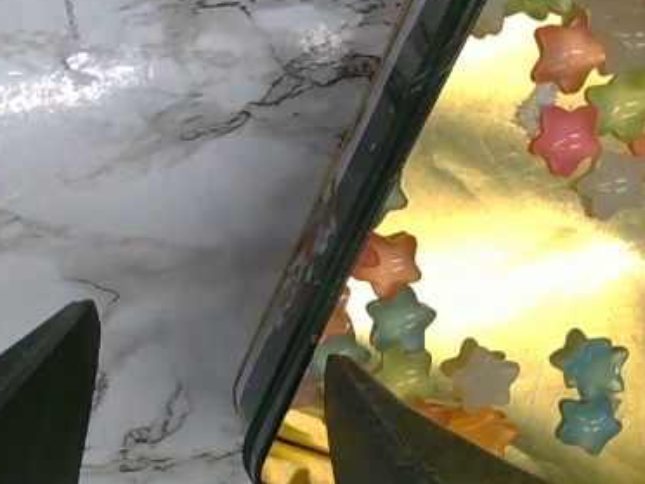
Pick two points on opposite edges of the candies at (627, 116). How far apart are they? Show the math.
Actual span ≈ 2.0 cm
Edges: (612, 79), (637, 138)
Span in the image = √((637 - 612)² + (138 - 79)²) = 64 px
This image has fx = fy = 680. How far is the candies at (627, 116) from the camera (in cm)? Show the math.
Distance = focal length · actual span / span in the image = 680 · 2.0 / 64 = 21.2 cm
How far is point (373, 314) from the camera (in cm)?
20.9
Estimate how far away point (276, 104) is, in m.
0.20
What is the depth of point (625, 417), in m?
0.23
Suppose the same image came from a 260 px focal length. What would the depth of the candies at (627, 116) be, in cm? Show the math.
Distance = focal length · actual span / span in the image = 260 · 2.0 / 64 = 8.1 cm
